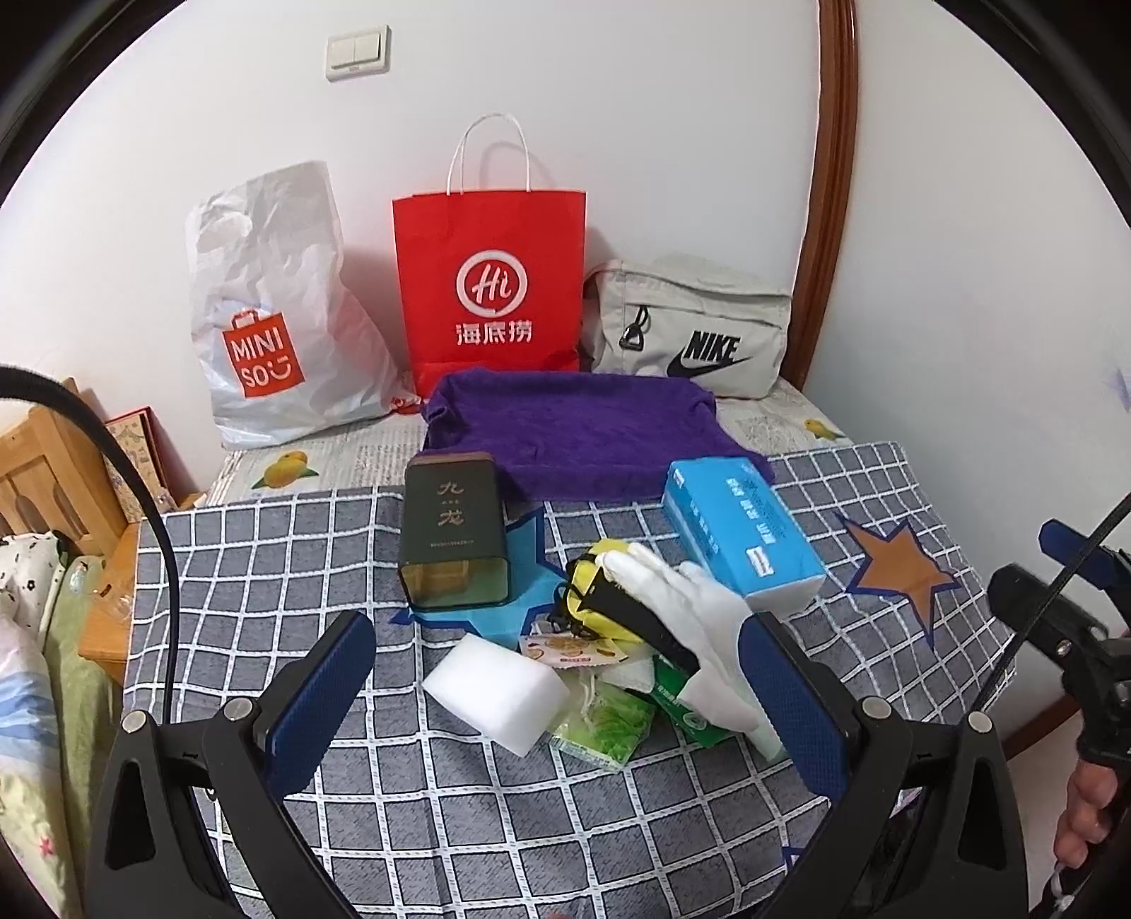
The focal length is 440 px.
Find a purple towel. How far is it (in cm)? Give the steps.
Location: (559, 435)
Edges: (427, 431), (736, 443)
Size in pixels = √((736 − 427)² + (443 − 431)²) = 309 px
Actual size ≈ 34.2 cm
Distance from the camera = focal length × actual size ÷ size in pixels = 440 × 34.2 ÷ 309 = 48.7 cm
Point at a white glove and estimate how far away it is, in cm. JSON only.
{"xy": [705, 617], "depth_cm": 28.4}
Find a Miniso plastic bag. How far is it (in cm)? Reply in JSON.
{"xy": [292, 355], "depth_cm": 39.1}
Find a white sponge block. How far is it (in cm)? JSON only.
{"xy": [504, 693], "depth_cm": 22.5}
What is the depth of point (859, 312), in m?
0.619
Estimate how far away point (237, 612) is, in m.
0.295
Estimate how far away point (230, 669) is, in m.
0.252
